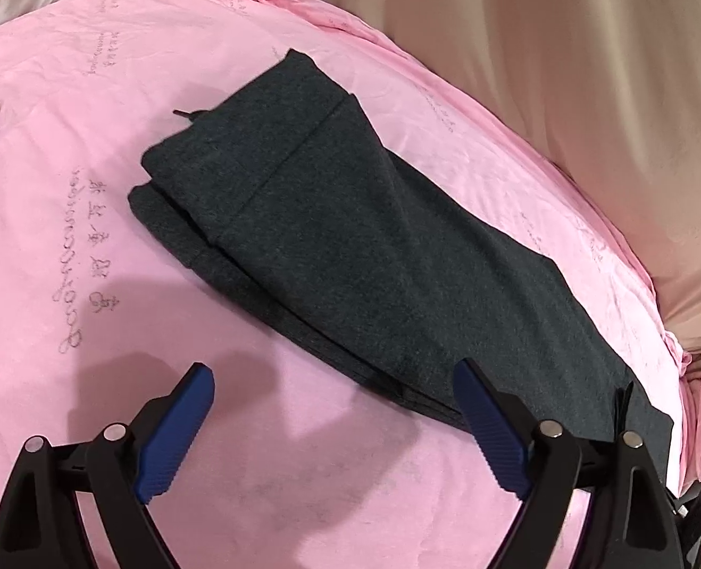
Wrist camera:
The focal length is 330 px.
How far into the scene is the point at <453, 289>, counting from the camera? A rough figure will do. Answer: 202 millimetres
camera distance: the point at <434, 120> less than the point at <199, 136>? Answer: no
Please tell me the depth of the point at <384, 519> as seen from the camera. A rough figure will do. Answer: 124 millimetres
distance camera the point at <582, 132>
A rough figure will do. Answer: 359 millimetres
